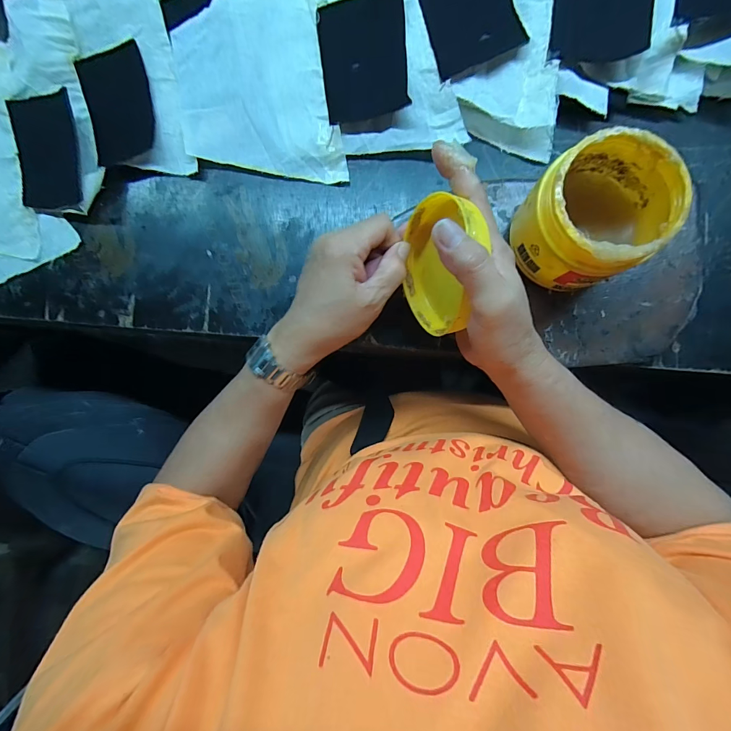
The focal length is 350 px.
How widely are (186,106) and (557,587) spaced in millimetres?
493

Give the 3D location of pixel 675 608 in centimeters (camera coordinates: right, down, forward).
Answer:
(14.5, 11.4, 16.5)

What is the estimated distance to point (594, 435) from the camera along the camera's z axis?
0.842 ft

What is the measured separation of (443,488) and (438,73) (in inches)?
14.12

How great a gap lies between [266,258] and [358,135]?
14.9 centimetres

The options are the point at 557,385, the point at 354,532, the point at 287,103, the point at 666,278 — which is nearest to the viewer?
the point at 354,532

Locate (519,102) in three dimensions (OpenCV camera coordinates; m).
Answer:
(0.140, -0.239, 0.321)

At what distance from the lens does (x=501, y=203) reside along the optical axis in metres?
0.325

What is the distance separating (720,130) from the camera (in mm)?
329

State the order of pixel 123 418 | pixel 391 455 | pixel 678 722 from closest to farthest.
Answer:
pixel 678 722 → pixel 391 455 → pixel 123 418

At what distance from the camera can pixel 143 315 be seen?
377 millimetres

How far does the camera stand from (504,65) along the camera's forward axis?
318 millimetres

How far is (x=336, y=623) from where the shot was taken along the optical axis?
16.5cm

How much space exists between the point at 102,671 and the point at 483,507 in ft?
0.707

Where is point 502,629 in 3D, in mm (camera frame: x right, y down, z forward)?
(64, 124, 165)

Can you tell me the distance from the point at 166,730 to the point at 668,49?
1.831ft

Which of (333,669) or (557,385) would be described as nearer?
(333,669)

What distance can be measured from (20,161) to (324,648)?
514mm

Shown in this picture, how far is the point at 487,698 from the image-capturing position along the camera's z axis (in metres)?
0.145

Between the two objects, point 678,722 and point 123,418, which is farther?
point 123,418

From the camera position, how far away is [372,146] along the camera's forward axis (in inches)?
13.61

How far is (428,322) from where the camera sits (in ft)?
0.952
